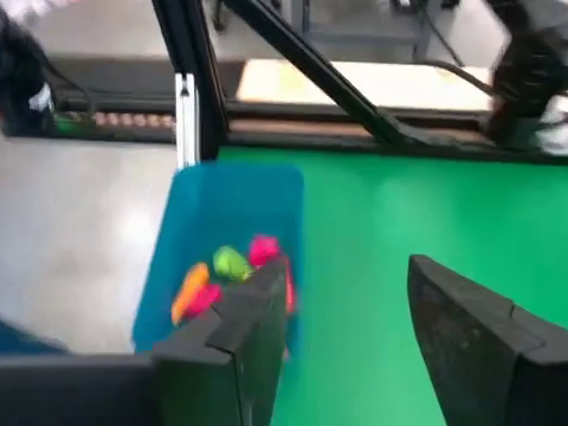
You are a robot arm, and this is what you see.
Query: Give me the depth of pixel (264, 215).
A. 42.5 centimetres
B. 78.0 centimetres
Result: A
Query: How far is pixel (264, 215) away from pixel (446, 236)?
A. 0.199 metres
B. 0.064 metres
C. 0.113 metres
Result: A
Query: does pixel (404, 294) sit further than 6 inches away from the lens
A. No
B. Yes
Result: B
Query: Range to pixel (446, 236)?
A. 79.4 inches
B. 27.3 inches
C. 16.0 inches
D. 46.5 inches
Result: C
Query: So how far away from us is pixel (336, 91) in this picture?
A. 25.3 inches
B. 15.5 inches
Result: B
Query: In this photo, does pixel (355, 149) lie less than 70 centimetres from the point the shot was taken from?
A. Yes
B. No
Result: A
